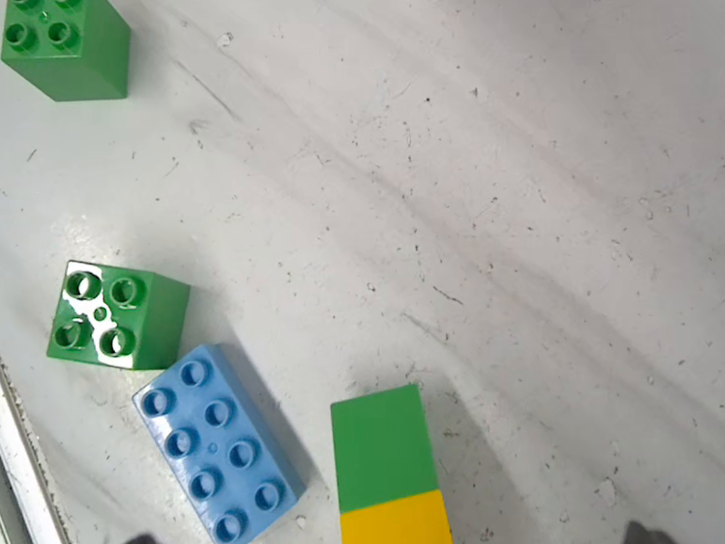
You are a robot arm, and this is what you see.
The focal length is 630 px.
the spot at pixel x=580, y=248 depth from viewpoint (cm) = 25
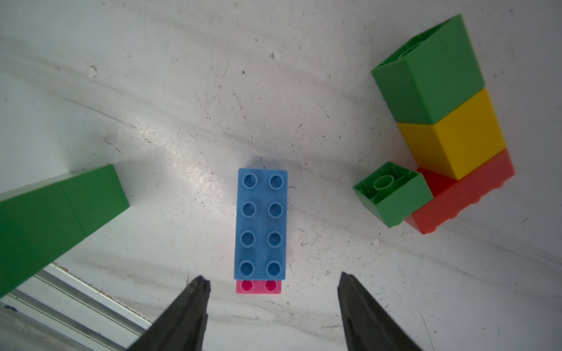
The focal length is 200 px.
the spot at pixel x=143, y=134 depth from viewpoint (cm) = 13
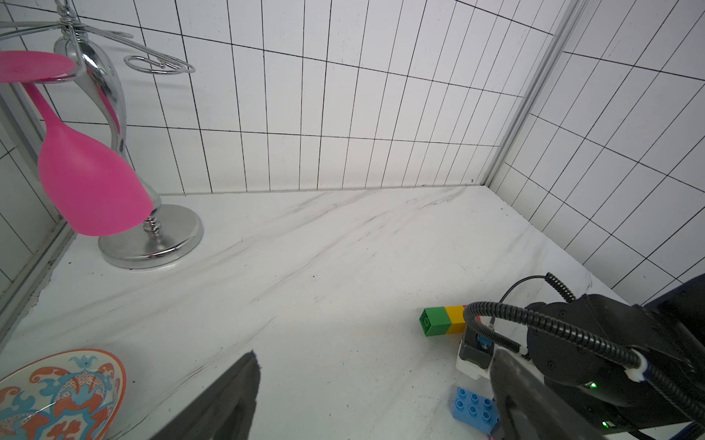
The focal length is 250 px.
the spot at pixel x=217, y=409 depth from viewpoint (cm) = 7
